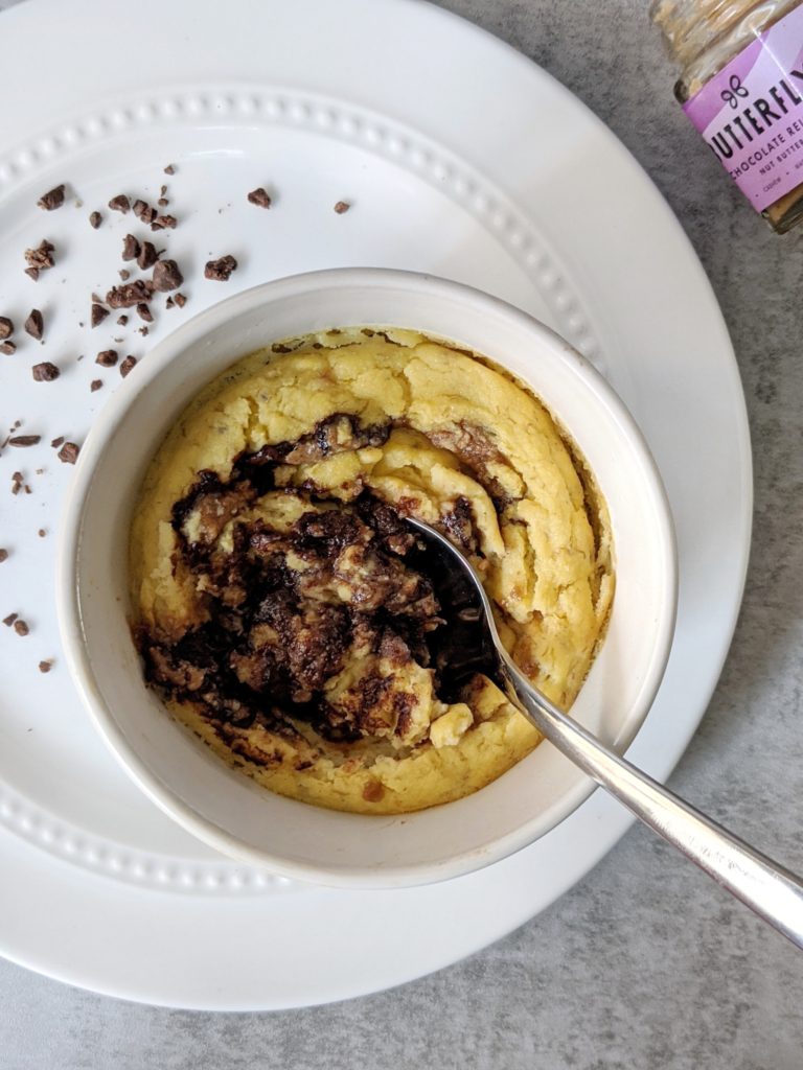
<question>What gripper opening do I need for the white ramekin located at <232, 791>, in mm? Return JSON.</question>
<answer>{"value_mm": 103}</answer>
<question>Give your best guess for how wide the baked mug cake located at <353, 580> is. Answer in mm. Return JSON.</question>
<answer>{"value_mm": 86}</answer>
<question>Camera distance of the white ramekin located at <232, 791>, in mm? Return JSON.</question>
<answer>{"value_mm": 242}</answer>
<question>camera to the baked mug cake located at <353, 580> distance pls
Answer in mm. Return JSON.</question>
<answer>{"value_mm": 251}</answer>
